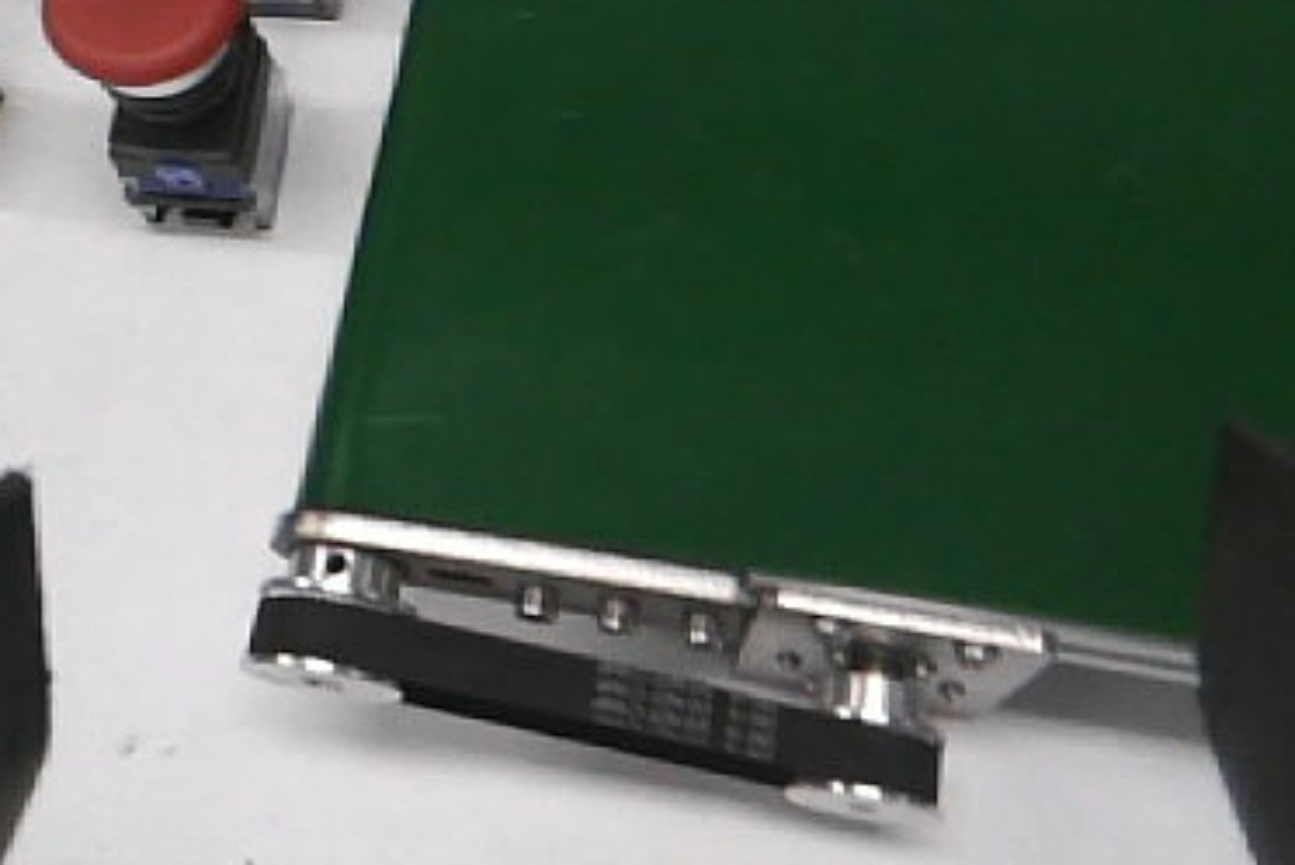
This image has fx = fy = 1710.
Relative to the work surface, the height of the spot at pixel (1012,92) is 7.0 cm.
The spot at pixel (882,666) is 4.7 cm above the work surface.
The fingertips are 23.8 cm off the work surface.
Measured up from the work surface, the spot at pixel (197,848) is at 0.0 cm.
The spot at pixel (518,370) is 7.0 cm above the work surface.
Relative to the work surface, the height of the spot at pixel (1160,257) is 6.9 cm.
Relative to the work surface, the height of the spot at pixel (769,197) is 6.9 cm.
